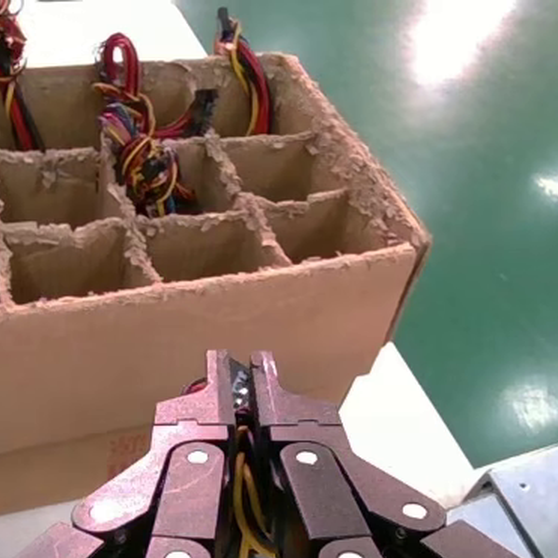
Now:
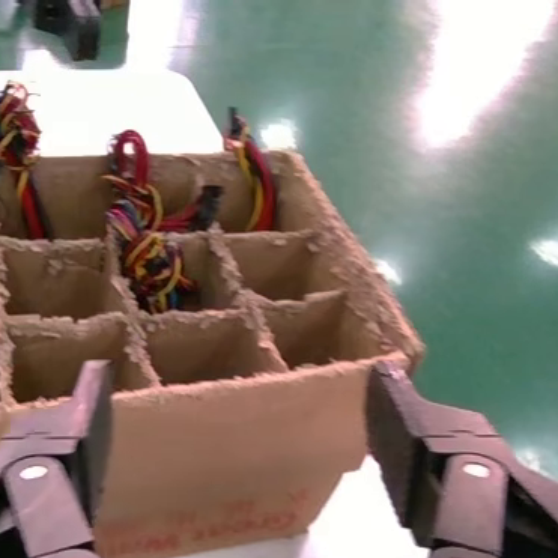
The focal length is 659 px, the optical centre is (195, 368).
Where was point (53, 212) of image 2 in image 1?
[43, 124]
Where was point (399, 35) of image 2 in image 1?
out of view
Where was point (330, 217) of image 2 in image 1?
[329, 116]
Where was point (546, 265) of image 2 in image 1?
[551, 190]
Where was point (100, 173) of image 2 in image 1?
[89, 82]
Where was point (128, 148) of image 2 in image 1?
[117, 53]
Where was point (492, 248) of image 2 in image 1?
[494, 178]
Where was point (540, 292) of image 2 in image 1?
[545, 217]
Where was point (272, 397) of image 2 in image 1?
[278, 290]
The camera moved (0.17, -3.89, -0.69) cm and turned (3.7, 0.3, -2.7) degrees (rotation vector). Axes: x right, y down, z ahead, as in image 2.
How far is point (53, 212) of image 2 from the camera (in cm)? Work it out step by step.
Match in image 1: (43, 124)
Lens distortion: small
Corrected for the turn = (43, 124) rotated by (-3.7, -0.3, 2.7) degrees = (53, 164)
Shift in y = 164 - 212 = -48 px
Pixels from centre = 164 - 368 = -204 px
Depth = (focal length × move down - pixels from centre × move ahead) / shift = (659 × (-3.89) - (-204) × (-0.69)) / (-48) = (-2563.51 - 140.76) / (-48) = -2704.27 / (-48) = 56.3 cm
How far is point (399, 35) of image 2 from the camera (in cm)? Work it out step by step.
Match in image 1: out of view, so can't triangulate
Estimated depth ≈ 320.4 cm
